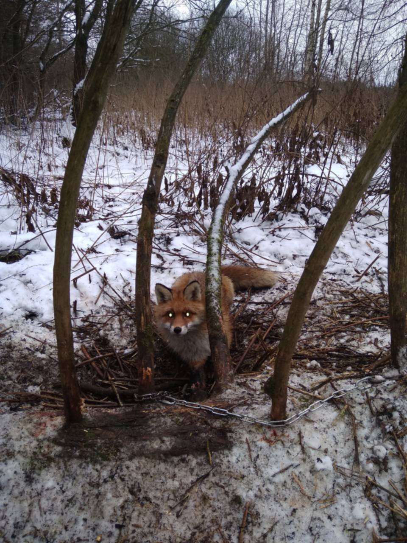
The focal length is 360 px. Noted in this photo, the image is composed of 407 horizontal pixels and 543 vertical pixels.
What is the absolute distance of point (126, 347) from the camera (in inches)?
125

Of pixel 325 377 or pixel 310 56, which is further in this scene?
pixel 310 56

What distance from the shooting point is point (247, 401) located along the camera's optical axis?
2.20 meters

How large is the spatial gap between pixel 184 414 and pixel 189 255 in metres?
2.68

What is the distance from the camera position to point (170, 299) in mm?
3205

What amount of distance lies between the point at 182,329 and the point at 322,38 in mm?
5069

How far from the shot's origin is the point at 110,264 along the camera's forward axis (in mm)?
4180

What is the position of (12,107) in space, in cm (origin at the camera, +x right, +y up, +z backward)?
(-396, 340, -743)

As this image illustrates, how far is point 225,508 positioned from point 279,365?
71 cm

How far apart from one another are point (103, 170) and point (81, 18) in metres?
5.16

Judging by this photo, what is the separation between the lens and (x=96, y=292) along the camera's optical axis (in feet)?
12.2

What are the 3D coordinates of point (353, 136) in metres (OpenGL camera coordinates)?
(3.17, 2.86, -7.59)

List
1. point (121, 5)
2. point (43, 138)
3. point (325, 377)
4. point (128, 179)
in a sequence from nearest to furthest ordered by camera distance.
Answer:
point (121, 5), point (325, 377), point (43, 138), point (128, 179)

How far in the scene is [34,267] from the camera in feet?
12.6

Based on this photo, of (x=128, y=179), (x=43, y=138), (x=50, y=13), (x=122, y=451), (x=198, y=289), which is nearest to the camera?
(x=122, y=451)

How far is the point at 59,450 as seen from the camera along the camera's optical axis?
1.88 m

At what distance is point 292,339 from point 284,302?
6.09ft

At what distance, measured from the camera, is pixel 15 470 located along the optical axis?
5.90ft

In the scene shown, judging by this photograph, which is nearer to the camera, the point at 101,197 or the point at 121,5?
the point at 121,5

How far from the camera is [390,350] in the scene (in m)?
2.38

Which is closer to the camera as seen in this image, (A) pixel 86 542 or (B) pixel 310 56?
(A) pixel 86 542

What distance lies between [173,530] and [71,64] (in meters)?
12.4

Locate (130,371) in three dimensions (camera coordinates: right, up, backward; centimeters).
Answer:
(-58, -79, -285)
